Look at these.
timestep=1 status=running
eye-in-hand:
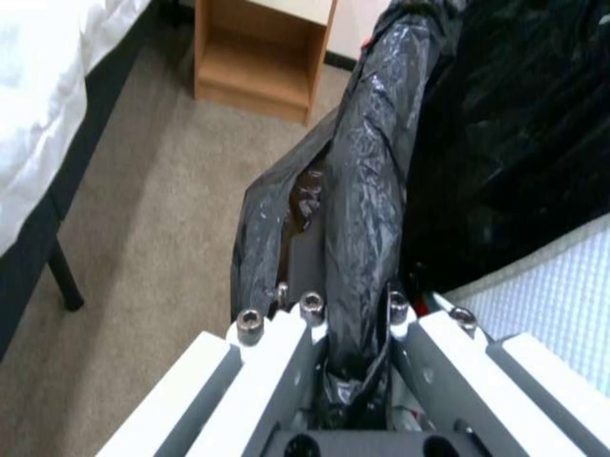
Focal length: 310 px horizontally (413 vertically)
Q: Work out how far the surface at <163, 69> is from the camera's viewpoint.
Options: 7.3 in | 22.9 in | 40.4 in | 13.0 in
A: 40.4 in
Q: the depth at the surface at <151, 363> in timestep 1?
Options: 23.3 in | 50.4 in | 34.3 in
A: 23.3 in
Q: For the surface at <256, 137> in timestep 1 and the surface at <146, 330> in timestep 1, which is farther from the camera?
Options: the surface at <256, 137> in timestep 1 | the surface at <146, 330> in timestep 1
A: the surface at <256, 137> in timestep 1
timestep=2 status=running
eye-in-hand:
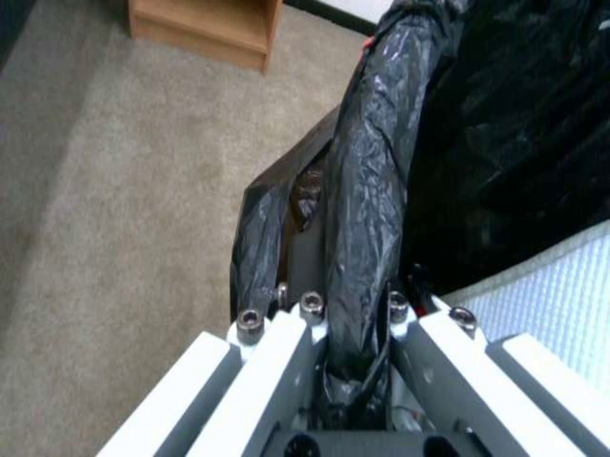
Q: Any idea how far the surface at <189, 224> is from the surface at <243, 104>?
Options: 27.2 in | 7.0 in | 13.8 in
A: 13.8 in
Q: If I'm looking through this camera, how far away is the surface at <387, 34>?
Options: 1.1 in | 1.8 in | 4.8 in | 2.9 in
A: 4.8 in
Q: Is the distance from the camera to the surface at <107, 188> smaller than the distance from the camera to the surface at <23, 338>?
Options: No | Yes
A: No
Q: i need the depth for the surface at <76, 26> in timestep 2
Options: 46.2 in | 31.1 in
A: 31.1 in
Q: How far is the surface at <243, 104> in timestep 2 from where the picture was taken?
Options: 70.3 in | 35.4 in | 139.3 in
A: 35.4 in
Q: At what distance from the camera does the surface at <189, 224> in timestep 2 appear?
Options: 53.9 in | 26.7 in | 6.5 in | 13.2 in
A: 26.7 in
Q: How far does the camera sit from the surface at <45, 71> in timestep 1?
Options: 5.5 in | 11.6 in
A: 11.6 in
